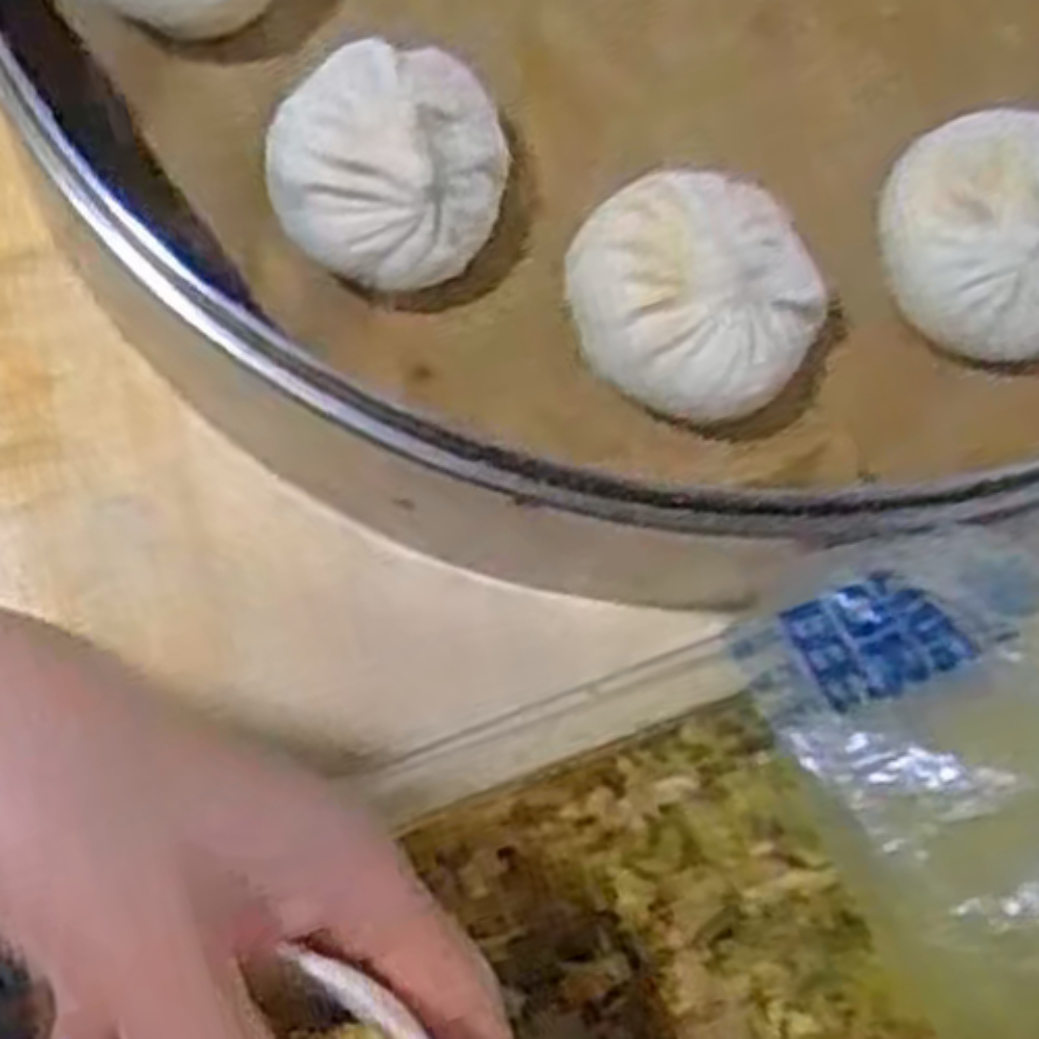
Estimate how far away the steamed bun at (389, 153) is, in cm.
39.3
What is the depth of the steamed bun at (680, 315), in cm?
39.5
